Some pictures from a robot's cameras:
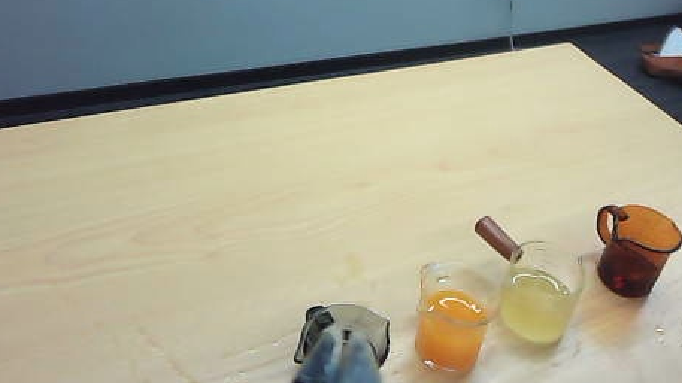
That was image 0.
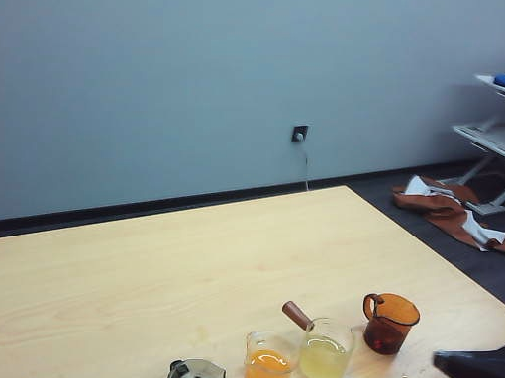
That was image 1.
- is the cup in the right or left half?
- Right.
